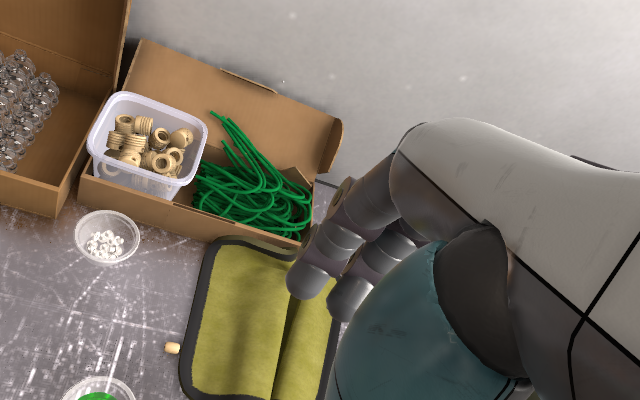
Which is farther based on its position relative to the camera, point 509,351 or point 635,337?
point 509,351

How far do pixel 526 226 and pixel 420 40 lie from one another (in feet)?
1.836

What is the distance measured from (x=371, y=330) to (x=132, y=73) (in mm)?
577

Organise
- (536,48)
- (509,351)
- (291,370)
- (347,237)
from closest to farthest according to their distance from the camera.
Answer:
(509,351) → (347,237) → (291,370) → (536,48)

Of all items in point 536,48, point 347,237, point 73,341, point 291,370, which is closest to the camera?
point 347,237

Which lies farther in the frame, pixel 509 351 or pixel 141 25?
pixel 141 25

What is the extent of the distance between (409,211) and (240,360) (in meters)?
0.420

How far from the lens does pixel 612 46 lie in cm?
60.7

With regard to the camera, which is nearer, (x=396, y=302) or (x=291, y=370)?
(x=396, y=302)

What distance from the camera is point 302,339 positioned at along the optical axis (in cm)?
55.3

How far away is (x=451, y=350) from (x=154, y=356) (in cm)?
46.3

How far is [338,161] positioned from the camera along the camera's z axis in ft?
2.510

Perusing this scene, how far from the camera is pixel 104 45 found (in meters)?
0.582

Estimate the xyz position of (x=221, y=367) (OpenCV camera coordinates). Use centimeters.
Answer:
(-10.1, 17.2, 50.8)

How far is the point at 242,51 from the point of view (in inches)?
24.43

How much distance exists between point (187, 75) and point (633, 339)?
2.018ft

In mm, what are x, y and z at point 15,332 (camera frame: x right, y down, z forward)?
(-278, 121, 452)

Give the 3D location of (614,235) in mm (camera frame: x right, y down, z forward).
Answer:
(45, 5, 76)

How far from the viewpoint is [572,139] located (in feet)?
2.374

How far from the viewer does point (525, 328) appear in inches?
3.21

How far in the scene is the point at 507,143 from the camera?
114 millimetres

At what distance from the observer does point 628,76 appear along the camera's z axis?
0.640 m

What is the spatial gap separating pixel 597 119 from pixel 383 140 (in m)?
0.298
